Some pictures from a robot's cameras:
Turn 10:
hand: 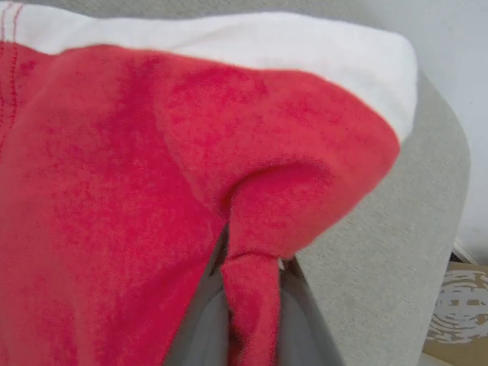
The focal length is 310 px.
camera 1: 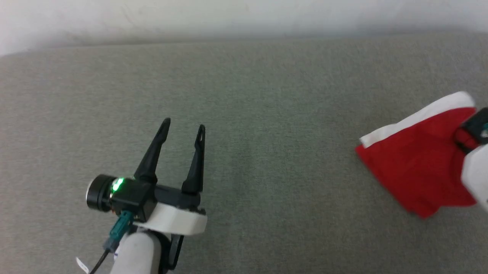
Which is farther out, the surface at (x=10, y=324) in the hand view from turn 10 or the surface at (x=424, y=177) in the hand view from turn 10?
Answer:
The surface at (x=424, y=177) in the hand view from turn 10
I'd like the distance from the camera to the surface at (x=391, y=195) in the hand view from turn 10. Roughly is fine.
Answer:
275 millimeters
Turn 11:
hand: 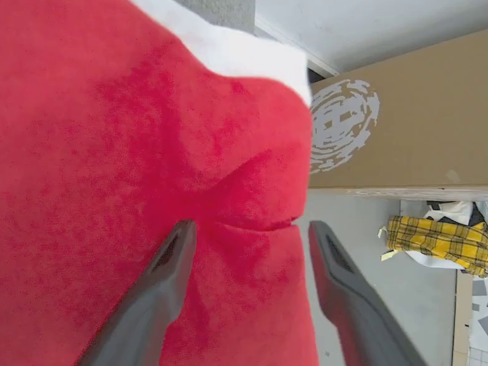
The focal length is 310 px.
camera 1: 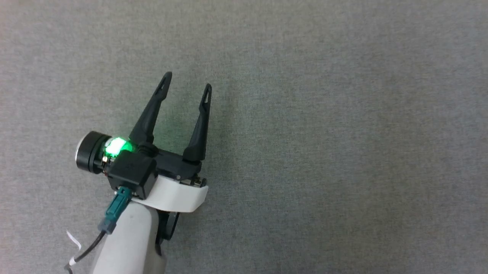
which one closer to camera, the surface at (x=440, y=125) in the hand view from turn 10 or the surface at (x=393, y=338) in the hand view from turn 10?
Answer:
The surface at (x=393, y=338) in the hand view from turn 10
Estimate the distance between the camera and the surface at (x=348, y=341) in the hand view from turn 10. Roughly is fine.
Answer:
222 millimeters
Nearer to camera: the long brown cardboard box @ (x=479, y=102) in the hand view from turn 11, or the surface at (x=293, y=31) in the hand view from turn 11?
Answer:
The long brown cardboard box @ (x=479, y=102) in the hand view from turn 11
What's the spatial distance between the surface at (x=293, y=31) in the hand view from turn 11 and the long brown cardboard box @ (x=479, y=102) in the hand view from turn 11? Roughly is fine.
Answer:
345 millimeters
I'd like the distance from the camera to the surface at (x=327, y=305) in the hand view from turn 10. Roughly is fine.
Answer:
220 millimeters
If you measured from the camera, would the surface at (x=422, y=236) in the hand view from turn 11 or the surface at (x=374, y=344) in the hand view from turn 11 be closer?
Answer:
The surface at (x=374, y=344) in the hand view from turn 11
